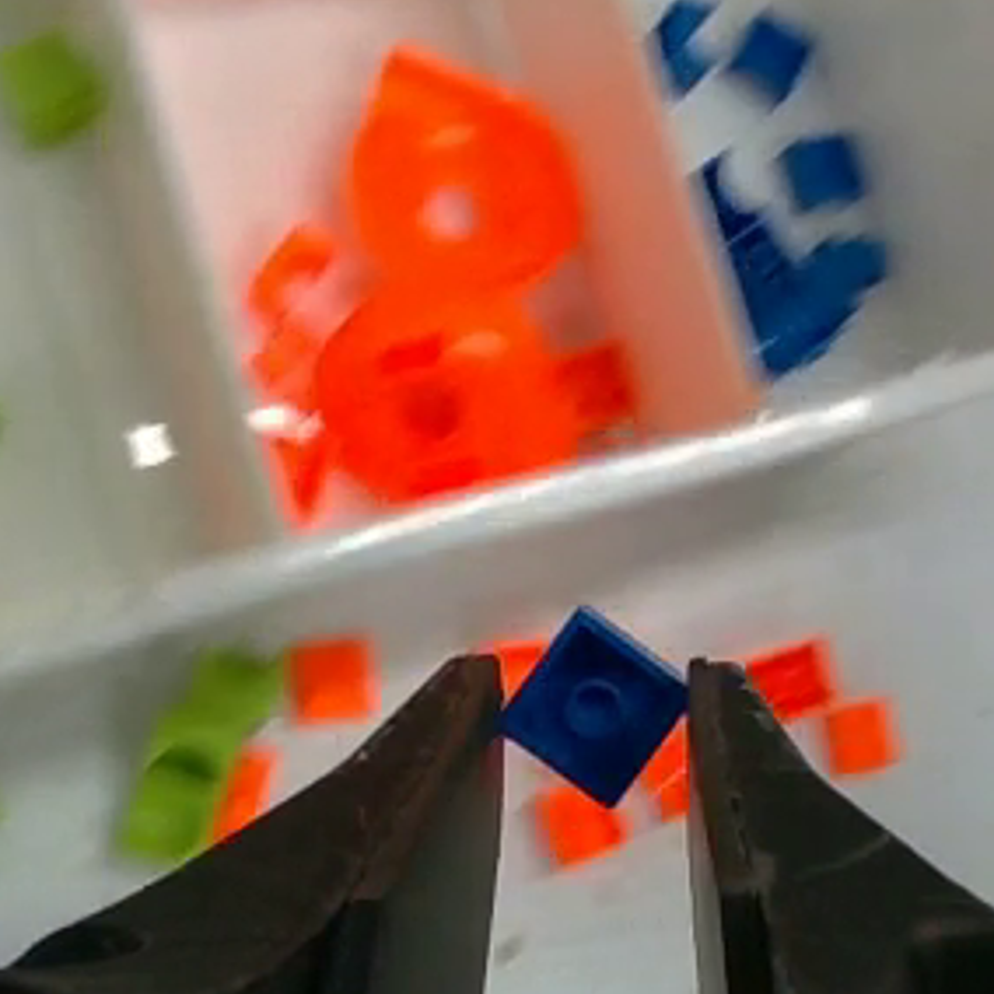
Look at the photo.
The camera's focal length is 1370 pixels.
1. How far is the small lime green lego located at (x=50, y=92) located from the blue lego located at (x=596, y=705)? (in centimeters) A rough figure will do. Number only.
19
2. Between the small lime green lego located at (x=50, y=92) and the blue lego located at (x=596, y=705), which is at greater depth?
small lime green lego
